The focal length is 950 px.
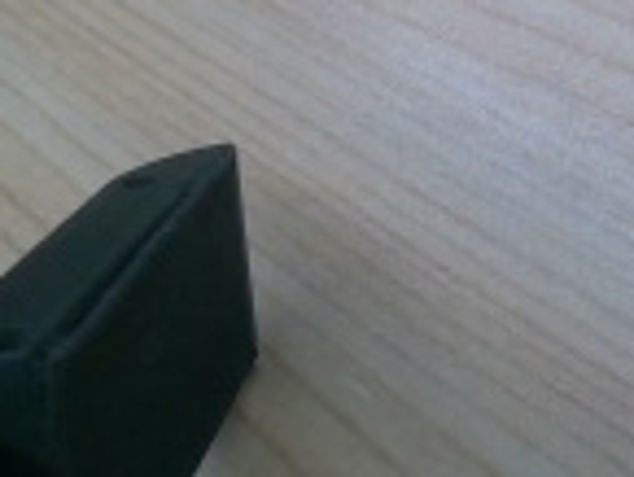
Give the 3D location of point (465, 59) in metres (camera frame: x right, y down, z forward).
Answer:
(0.018, -0.022, 0.115)

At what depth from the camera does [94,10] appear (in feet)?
0.42

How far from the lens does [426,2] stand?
12.0cm

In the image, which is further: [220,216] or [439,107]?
[439,107]

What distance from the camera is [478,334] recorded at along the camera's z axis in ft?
0.33

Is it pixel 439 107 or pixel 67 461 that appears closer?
pixel 67 461

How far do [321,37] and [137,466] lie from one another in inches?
2.52

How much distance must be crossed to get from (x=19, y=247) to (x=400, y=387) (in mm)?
46

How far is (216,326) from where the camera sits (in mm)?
84

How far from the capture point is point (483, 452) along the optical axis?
0.10m

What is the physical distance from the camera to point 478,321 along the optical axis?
0.10 meters

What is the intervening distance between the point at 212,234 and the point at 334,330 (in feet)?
0.09

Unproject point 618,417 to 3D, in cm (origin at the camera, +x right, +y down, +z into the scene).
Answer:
(3.0, 1.8, 9.4)

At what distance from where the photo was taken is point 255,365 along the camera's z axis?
0.11 metres

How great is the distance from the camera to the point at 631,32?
111mm

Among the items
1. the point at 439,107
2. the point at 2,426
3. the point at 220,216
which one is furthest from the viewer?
the point at 439,107

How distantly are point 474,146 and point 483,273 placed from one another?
0.02m

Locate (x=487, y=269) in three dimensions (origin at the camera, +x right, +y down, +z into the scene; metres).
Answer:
(0.019, 0.003, 0.103)

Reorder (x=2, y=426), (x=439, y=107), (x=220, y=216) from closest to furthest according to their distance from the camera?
(x=2, y=426) < (x=220, y=216) < (x=439, y=107)

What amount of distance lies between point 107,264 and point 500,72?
5.9cm

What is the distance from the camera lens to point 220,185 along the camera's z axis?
84mm

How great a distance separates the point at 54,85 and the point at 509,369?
6.6cm

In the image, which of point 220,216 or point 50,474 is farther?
point 220,216
